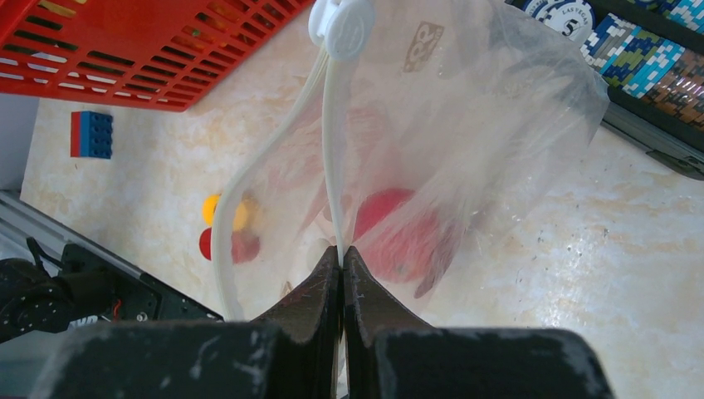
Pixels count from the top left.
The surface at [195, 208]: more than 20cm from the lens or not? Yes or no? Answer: Yes
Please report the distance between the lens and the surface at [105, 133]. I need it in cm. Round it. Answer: 51cm
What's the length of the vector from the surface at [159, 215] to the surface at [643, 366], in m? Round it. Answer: 0.55m
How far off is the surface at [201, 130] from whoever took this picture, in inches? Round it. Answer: 18in
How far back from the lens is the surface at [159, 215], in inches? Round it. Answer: 19in
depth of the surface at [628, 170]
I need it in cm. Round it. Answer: 30cm
